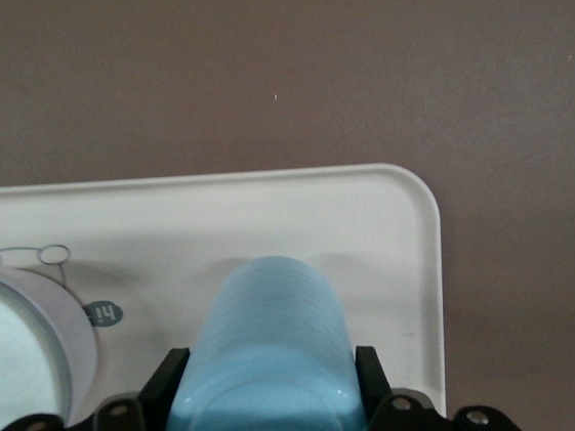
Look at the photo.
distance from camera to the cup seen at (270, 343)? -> Around 11.8 centimeters.
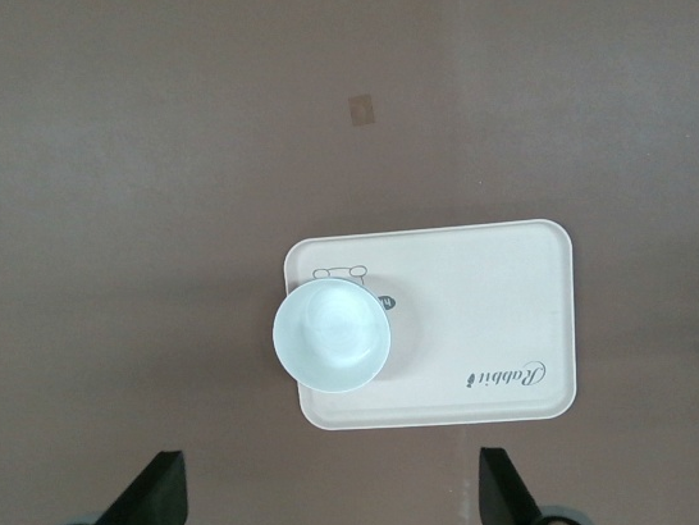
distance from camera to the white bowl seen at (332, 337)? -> Around 54.3 centimeters.
